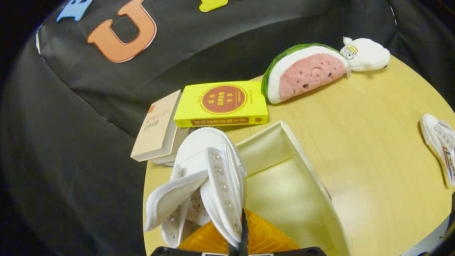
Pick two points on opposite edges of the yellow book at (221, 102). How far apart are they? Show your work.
Physical size: about 25.3 cm
Opposite edges: (177, 105), (265, 101)
Size in pixels = sqrt((265 - 177)^2 + (105 - 101)^2) = 88 px
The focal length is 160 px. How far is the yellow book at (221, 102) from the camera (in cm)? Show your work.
Distance from the camera = focal length * physical size / size in pixels = 160 * 25.3 / 88 = 46.0 cm
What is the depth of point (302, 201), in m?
0.285
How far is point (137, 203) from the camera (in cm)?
66.5
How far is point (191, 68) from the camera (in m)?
0.610
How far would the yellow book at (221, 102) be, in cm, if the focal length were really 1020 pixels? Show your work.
Distance from the camera = focal length * physical size / size in pixels = 1020 * 25.3 / 88 = 293.2 cm
